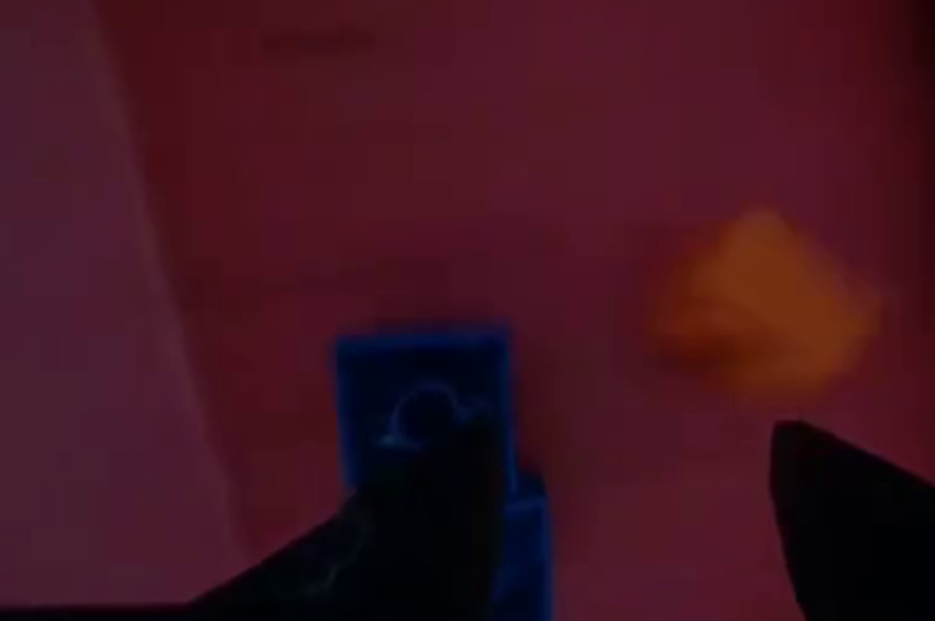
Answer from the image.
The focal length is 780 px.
My fingers vs the orange block at pixel <766, 321>: how far apart, left to right? -> Right 1.3 in
How far should I advance the hand so its fingertips are level with the orange block at pixel <766, 321>? -> ~2.8 in
